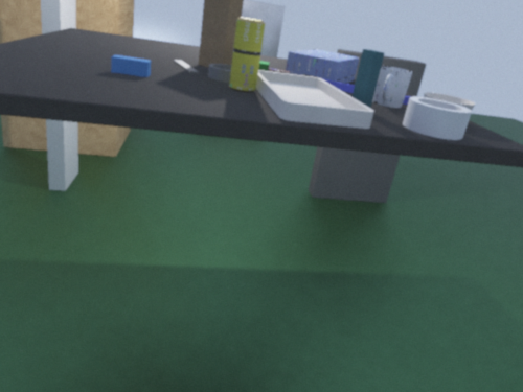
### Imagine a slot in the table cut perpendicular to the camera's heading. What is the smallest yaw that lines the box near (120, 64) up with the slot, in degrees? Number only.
2

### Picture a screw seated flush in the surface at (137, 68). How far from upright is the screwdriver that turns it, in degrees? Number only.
90

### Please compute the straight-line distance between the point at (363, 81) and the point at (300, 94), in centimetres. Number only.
12.5

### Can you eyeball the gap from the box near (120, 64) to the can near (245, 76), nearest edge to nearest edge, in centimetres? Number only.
15.5

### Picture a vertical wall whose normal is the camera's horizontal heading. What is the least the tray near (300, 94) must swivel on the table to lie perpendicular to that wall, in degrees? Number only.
15

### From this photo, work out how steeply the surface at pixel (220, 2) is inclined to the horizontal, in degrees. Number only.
90

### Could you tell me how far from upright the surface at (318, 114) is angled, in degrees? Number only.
0

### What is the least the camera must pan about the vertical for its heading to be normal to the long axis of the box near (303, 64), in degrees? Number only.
65

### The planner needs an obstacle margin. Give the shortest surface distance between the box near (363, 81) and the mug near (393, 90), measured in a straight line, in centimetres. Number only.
5.8

